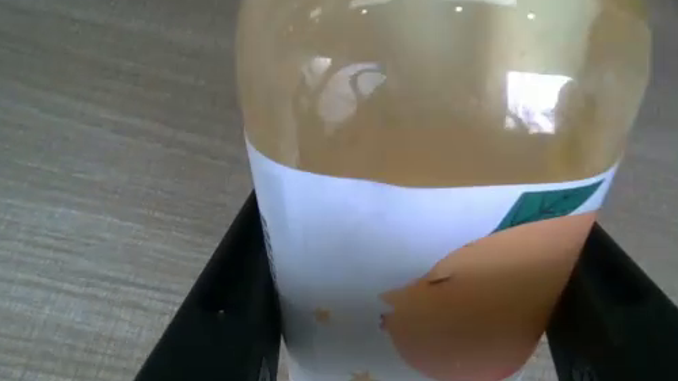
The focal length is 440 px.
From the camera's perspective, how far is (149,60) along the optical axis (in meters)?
0.22

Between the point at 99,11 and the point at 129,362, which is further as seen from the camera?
the point at 99,11

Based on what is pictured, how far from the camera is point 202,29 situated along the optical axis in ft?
0.77

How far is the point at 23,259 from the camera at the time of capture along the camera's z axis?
18.1cm

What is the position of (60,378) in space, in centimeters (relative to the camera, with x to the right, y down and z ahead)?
(-10.3, 7.0, 16.7)

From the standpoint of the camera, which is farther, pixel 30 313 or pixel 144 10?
pixel 144 10

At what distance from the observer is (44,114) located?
0.672 feet

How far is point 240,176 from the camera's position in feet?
0.68

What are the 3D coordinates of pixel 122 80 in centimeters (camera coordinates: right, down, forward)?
(-10.3, -5.3, 21.7)

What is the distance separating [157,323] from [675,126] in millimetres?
303

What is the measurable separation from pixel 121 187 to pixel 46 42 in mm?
85

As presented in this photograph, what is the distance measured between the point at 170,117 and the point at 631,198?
0.24 meters

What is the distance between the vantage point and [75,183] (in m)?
0.20

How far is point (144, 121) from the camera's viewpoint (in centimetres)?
21.1

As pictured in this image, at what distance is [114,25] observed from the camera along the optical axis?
0.23m

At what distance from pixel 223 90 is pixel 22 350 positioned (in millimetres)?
137

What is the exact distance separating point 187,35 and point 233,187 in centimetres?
8.7

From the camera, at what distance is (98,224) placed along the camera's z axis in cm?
19.1

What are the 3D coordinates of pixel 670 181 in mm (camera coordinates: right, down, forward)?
(191, -6, 242)

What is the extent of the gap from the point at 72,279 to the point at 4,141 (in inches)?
2.76
